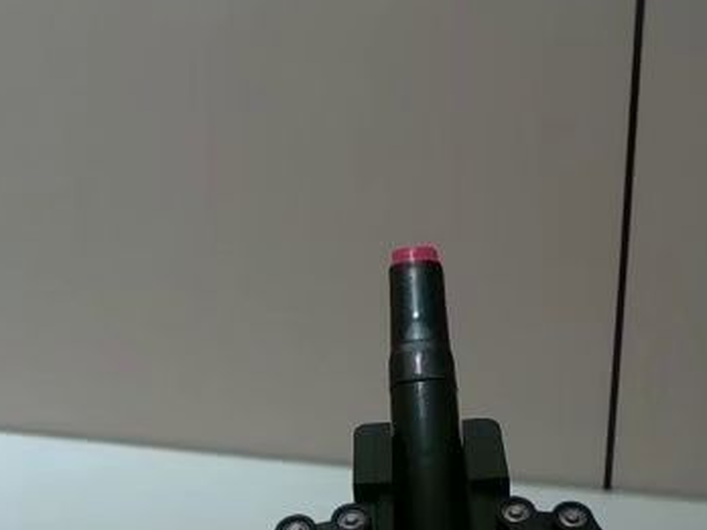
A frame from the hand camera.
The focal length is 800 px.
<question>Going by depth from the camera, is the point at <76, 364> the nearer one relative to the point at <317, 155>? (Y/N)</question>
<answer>N</answer>
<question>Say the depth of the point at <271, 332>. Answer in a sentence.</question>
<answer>I'd say 473 mm.</answer>
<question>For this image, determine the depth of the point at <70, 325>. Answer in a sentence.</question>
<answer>It's roughly 510 mm from the lens.</answer>
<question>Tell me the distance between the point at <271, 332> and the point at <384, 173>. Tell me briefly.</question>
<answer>~122 mm</answer>
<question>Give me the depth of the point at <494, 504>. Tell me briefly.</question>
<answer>Close to 147 mm.</answer>
